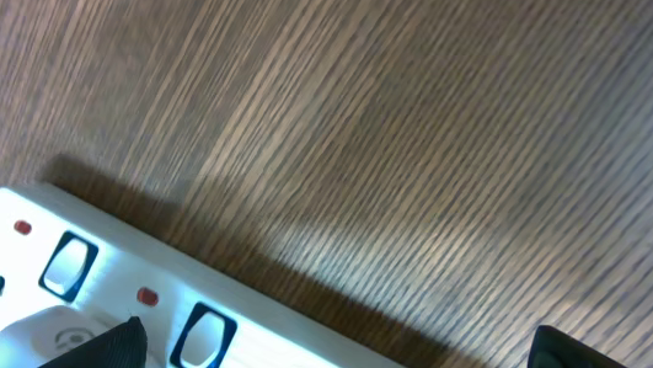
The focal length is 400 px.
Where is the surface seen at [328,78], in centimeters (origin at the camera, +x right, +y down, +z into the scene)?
(0.1, -3.3, 12.6)

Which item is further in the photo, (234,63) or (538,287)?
(234,63)

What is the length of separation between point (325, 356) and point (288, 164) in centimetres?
6.1

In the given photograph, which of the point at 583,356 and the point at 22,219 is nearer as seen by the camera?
the point at 583,356

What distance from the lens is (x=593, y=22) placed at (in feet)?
0.340

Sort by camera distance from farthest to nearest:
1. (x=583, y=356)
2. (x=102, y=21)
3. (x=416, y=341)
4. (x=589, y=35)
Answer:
(x=102, y=21)
(x=416, y=341)
(x=589, y=35)
(x=583, y=356)

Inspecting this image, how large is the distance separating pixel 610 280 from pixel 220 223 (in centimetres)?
12.3

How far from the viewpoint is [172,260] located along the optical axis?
0.456 ft

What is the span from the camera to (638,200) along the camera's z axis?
0.104 m

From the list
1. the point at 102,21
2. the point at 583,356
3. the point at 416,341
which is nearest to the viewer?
the point at 583,356

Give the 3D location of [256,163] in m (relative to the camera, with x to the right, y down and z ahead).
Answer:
(-0.024, -0.007, 0.136)

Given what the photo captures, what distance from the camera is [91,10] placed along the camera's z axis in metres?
0.150

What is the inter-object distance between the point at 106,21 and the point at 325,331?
136 mm

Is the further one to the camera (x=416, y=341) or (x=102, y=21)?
(x=102, y=21)

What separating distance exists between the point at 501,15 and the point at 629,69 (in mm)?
36

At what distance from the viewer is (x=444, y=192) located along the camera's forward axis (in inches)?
4.67

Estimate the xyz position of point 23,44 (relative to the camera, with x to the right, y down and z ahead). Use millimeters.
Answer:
(-119, -55, 161)

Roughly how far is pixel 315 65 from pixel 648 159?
97 millimetres

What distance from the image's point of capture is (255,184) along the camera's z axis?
13.7cm

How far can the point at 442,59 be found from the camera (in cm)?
11.6

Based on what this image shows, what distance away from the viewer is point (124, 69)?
148mm

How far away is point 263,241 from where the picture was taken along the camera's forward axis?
138 millimetres

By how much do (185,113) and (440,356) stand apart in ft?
0.389
